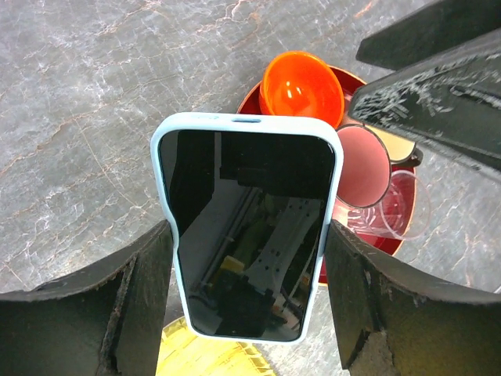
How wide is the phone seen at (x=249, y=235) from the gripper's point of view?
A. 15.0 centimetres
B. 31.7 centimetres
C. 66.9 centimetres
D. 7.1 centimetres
D
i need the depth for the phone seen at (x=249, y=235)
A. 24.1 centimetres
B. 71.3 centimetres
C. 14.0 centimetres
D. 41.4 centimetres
C
